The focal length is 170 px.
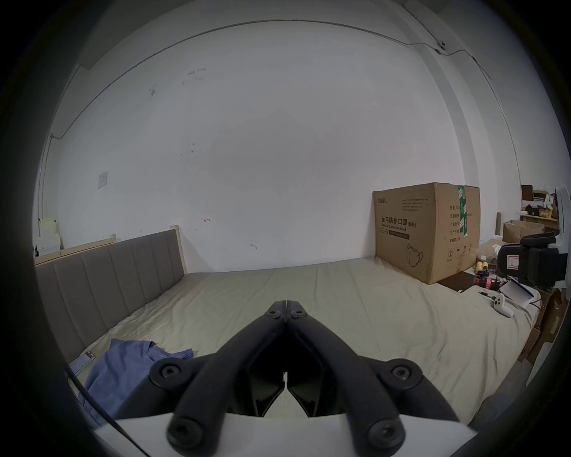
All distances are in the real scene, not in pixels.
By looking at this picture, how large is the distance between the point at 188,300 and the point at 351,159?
1.37 m

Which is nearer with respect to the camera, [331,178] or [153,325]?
[153,325]

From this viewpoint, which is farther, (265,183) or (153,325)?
(265,183)

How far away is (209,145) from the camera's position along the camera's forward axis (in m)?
1.07

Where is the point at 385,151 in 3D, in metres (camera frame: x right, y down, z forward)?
(0.796, -0.615, 1.102)

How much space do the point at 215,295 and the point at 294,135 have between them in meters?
1.14

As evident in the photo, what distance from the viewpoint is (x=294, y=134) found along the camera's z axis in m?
1.08

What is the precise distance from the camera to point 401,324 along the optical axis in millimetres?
421

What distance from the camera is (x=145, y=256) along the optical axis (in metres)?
0.73

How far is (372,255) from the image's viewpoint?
120.2 cm

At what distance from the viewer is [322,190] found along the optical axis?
3.733 ft

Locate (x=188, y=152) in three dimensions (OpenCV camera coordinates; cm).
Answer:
(-74.8, -58.5, 107.2)

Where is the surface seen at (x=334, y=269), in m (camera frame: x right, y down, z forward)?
(0.302, 0.254, 1.010)

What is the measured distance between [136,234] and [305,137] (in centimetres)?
163.2

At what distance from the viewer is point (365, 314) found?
0.53 meters

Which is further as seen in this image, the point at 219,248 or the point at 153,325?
the point at 219,248

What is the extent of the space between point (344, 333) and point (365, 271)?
0.56 m

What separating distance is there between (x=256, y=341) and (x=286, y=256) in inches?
44.31

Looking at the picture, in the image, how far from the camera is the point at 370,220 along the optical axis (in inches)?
46.25

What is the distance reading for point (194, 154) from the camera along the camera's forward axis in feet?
3.53

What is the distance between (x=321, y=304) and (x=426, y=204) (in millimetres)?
680
